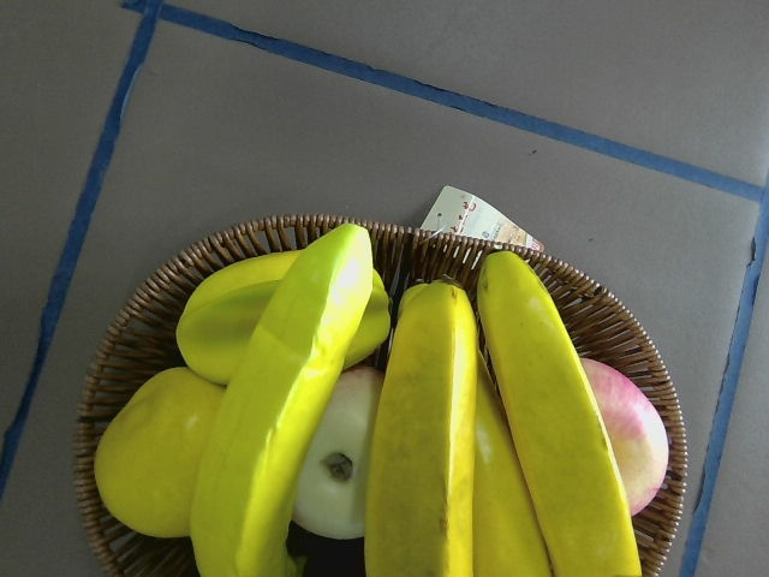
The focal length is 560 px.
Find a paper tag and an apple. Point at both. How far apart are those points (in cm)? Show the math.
Paper tag: at (460, 213), depth ≈ 32.9 cm
Apple: at (329, 505), depth ≈ 24.5 cm
Difference across the image ≈ 15.6 cm
Depth difference = 32.9 − 24.5 = 8.4 cm
Total distance = √(difference across the image² + depth difference²) = √(15.6² + 8.4²) = 17.7 cm
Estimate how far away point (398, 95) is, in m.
0.339
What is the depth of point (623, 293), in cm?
34.5
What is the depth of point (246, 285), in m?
0.254
